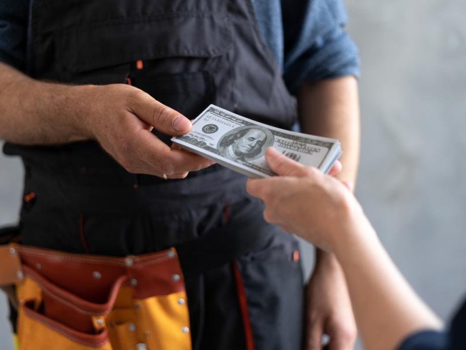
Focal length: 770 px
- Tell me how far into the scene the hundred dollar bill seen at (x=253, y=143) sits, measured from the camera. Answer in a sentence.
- The distance between the camera and the hundred dollar bill seen at (x=253, y=143) comes out to 27.8 inches.
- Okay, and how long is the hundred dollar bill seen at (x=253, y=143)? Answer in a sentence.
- Taking its longest dimension, the hundred dollar bill seen at (x=253, y=143) measures about 5.9 inches.
